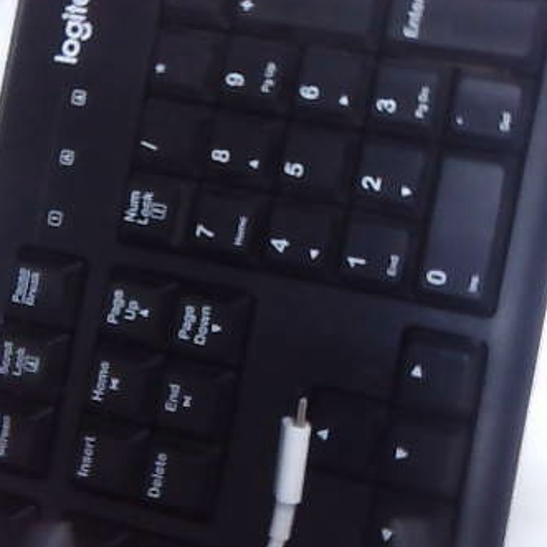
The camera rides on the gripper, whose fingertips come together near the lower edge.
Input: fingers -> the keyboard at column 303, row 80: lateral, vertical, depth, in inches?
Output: 0.4 in to the right, 0.9 in up, 4.3 in forward
